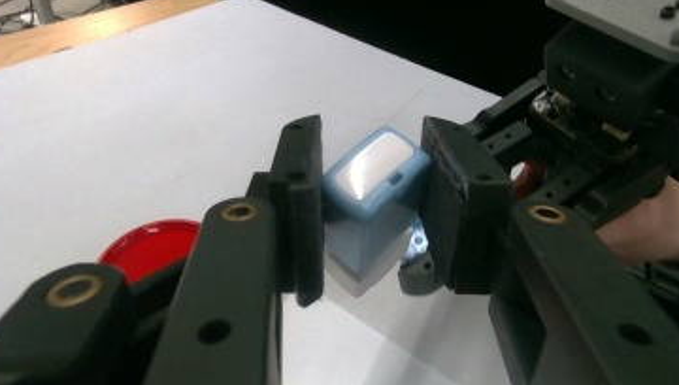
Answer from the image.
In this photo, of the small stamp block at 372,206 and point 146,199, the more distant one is point 146,199.
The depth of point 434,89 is 46 centimeters.
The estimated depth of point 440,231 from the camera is 10 centimeters.
